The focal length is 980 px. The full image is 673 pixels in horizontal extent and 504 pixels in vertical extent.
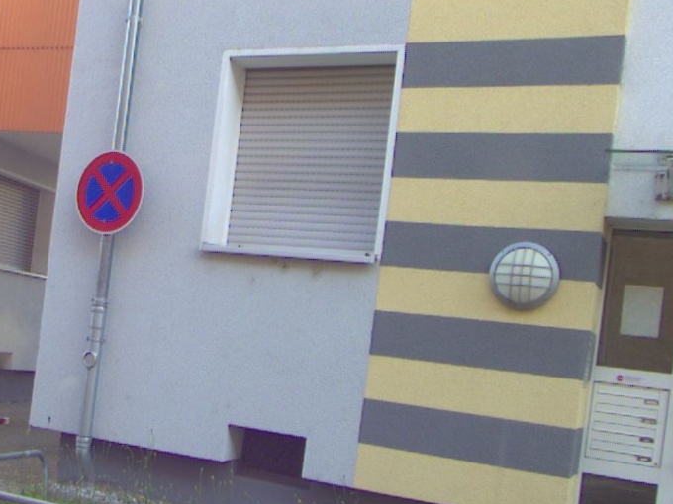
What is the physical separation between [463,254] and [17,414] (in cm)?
851

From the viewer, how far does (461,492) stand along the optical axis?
620 cm

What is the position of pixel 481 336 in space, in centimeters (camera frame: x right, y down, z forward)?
(85, 51, 630)

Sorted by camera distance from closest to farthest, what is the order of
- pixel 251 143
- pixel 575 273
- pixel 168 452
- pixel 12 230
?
pixel 575 273 → pixel 168 452 → pixel 251 143 → pixel 12 230

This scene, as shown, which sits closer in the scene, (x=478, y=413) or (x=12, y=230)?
(x=478, y=413)

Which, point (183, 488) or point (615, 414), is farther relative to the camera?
point (183, 488)

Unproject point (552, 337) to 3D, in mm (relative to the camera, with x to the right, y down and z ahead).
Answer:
(1230, 498, 6162)

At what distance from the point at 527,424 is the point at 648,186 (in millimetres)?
1476

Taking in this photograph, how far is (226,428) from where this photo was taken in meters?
6.70

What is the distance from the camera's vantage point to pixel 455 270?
6365mm

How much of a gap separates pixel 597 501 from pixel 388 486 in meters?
1.26

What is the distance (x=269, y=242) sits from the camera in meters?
7.10

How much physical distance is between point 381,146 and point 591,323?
1.80 m

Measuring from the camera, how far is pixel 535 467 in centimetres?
610

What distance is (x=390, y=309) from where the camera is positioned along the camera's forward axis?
6.47m

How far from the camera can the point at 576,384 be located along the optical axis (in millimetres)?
6122

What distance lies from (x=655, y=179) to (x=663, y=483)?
173 centimetres

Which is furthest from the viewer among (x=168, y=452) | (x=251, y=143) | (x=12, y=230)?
(x=12, y=230)

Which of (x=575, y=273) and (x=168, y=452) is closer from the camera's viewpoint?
(x=575, y=273)

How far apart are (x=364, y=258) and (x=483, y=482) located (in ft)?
5.02

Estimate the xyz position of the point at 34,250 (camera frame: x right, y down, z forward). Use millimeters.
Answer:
(-4740, -61, 14949)

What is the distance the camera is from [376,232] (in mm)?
6890

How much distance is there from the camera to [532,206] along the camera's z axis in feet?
20.8
